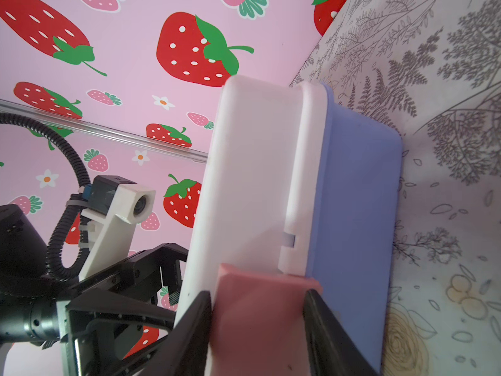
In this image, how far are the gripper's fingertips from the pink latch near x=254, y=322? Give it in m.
0.007
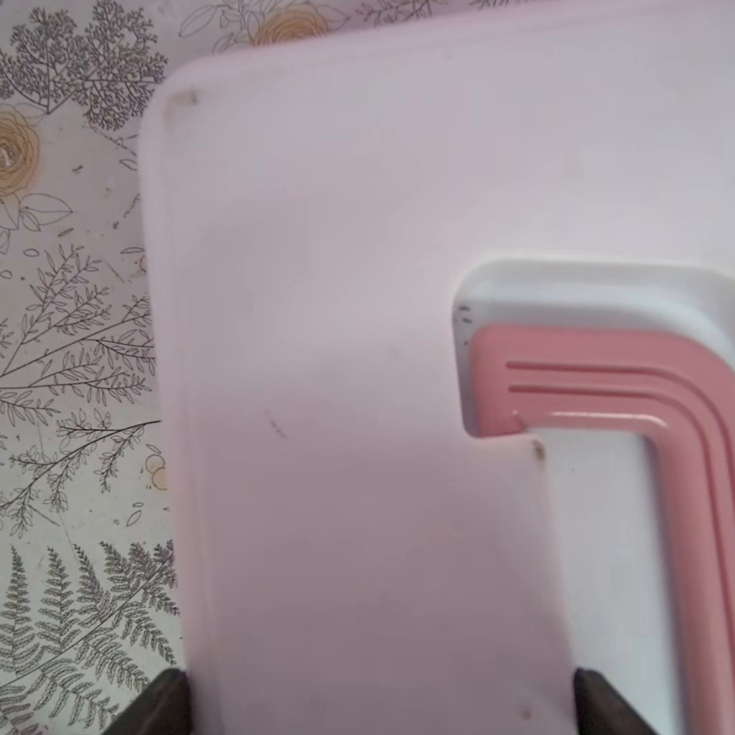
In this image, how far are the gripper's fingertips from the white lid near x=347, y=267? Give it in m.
0.079
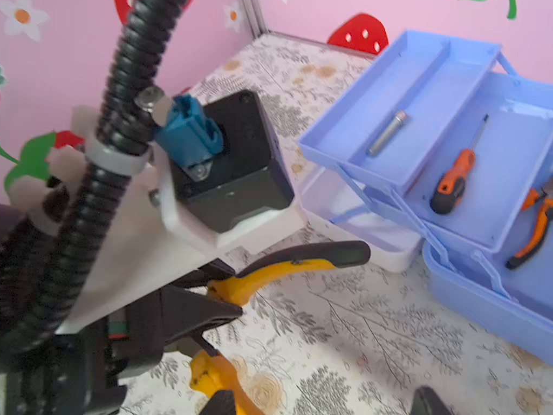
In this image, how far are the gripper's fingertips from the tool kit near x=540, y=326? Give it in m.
0.253
